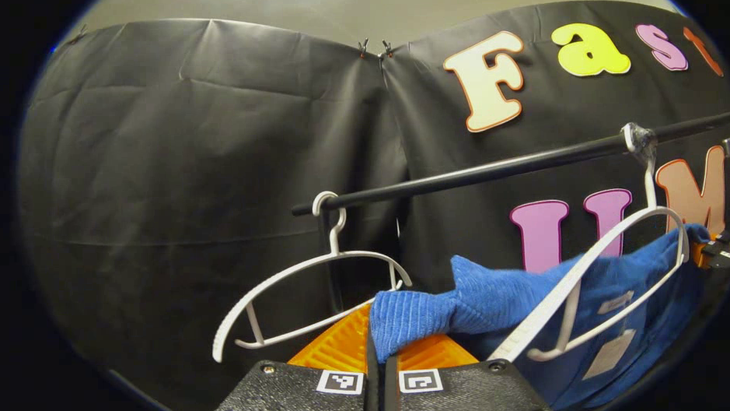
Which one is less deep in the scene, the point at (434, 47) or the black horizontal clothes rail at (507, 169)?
The black horizontal clothes rail at (507, 169).
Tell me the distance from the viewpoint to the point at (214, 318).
~34.4cm.
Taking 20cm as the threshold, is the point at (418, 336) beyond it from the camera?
No.
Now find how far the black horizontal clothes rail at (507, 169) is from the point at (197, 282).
~48.5cm.
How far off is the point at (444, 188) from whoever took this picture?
~23.4cm.
